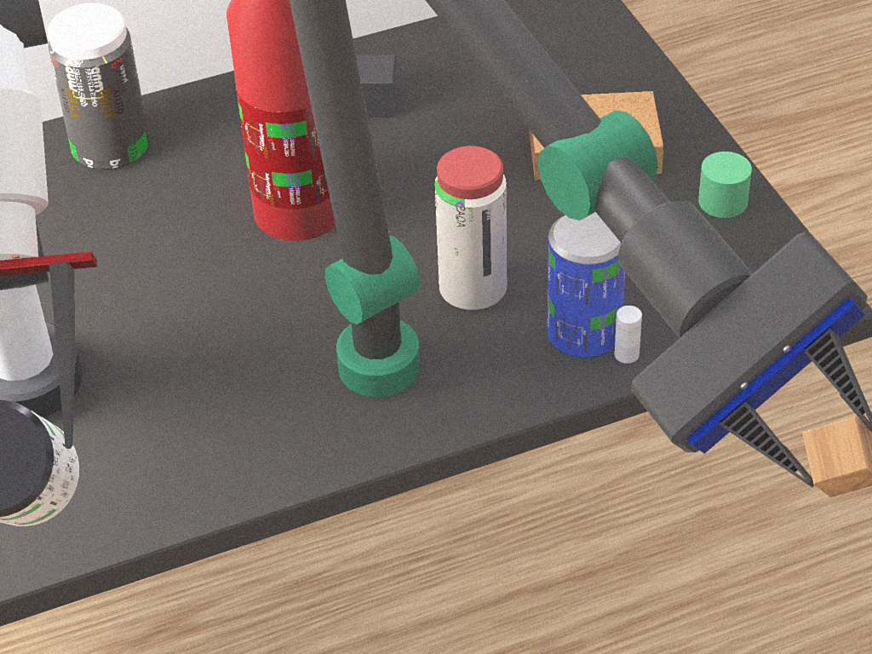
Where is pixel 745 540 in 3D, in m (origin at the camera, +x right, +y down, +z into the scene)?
(0.394, 0.272, 2.389)

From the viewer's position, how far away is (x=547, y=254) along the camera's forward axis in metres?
1.742

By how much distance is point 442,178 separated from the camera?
1.597 meters

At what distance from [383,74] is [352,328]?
365mm

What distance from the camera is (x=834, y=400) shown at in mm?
2550

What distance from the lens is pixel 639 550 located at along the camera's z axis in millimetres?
2383

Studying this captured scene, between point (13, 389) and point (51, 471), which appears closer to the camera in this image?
point (51, 471)

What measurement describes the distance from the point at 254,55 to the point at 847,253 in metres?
1.372

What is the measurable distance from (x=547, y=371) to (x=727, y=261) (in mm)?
486

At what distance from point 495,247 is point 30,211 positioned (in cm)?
51.3

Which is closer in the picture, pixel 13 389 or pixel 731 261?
pixel 731 261

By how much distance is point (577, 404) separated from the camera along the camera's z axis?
1610 millimetres

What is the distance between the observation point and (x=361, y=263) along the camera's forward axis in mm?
1532

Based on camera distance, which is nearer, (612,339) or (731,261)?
(731,261)

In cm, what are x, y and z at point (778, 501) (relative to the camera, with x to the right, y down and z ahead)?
(44.4, 22.6, 243.2)

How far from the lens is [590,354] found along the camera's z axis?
5.379 feet

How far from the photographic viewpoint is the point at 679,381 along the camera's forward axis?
1156mm
